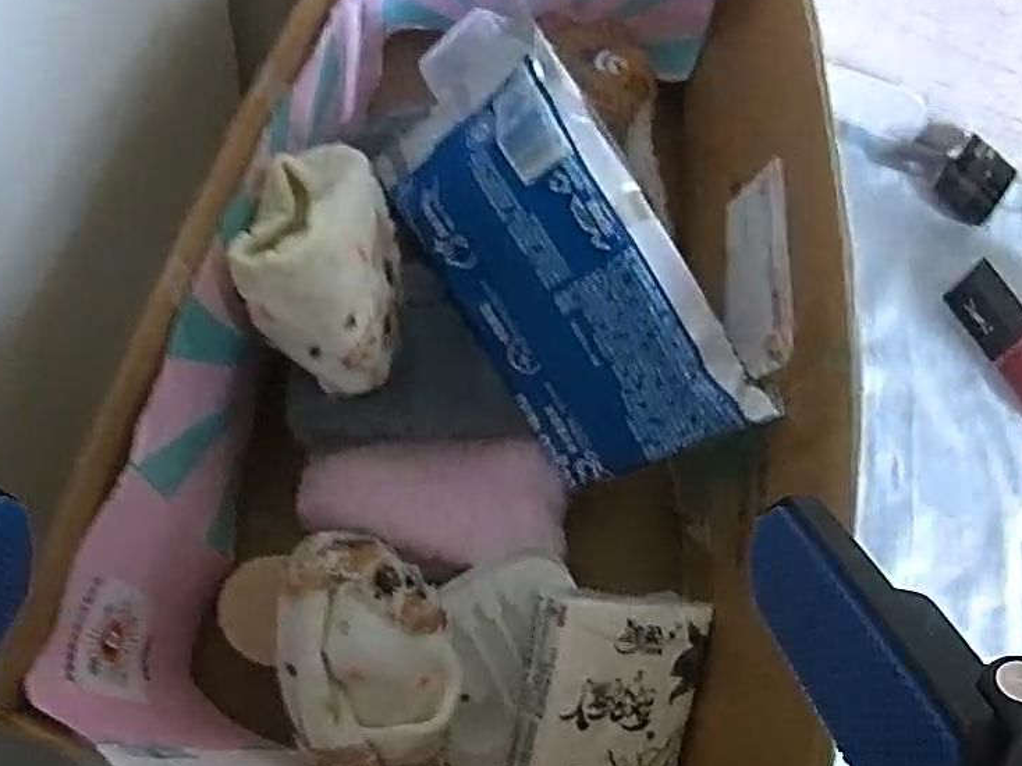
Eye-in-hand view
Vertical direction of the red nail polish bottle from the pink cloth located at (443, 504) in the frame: up
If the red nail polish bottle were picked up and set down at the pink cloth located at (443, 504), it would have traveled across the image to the left.
